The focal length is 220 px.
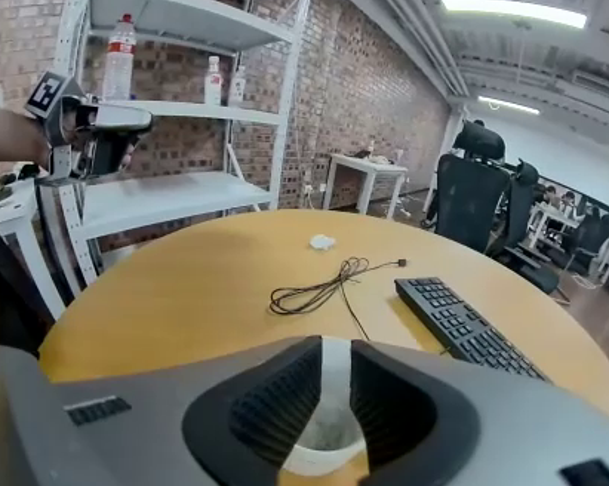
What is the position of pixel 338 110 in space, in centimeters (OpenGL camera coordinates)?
(30.4, 132.0, -200.1)

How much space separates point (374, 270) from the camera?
42.1 centimetres

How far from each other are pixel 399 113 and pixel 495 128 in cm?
243.8

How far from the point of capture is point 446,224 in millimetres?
972

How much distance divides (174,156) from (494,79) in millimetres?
4372

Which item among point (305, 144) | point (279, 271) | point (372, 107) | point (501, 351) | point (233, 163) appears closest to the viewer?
point (501, 351)

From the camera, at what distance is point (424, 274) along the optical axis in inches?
16.49

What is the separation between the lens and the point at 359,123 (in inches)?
89.47

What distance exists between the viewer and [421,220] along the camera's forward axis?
309.1 cm

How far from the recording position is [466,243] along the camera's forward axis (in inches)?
39.80

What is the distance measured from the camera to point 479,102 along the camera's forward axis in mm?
3183

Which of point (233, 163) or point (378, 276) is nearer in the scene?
point (378, 276)

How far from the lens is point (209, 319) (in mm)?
283

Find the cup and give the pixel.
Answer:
(317, 451)

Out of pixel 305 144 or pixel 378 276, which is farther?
pixel 305 144

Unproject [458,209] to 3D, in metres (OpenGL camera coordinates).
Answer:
(0.776, 0.166, -0.960)

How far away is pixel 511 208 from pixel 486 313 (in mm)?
1322

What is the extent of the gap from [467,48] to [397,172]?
98.31 inches
